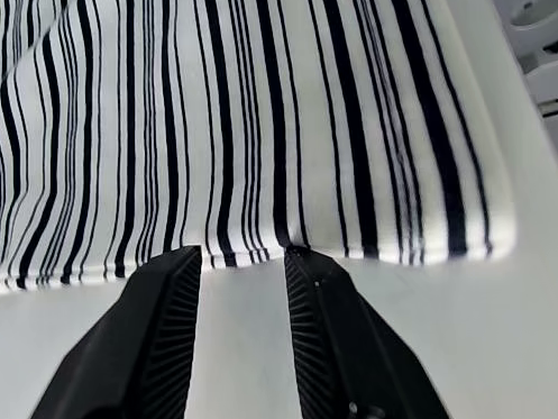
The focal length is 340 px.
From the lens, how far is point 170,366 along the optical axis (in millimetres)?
59

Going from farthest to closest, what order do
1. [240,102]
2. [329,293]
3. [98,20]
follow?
[98,20], [240,102], [329,293]

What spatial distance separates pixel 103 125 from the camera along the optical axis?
0.15 m

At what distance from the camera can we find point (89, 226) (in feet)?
0.44

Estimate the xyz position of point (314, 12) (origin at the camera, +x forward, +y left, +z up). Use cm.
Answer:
(11.9, -1.1, 6.4)

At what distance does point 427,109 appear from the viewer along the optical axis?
0.10m

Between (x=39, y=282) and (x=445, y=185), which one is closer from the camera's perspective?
(x=445, y=185)

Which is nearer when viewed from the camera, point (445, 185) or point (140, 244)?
point (445, 185)

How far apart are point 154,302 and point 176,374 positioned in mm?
15

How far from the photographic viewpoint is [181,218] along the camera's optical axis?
4.66 inches

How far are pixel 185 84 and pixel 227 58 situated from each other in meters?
0.02

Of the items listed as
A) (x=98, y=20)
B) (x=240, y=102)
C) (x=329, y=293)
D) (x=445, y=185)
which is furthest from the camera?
(x=98, y=20)

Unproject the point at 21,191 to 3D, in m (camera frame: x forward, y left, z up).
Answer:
(0.152, 0.120, 0.008)

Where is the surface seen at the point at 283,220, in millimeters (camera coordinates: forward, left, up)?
(100, -1, -3)

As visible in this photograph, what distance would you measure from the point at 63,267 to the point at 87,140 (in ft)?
0.18

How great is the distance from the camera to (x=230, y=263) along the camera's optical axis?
0.360 ft

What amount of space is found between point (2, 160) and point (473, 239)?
0.658 ft

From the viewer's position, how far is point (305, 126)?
0.11 meters

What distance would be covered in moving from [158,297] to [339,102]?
75mm

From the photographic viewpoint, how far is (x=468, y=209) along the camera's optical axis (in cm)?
9.2

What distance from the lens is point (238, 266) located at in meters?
0.11

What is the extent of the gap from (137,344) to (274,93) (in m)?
0.09

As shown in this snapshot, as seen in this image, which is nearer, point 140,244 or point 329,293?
point 329,293
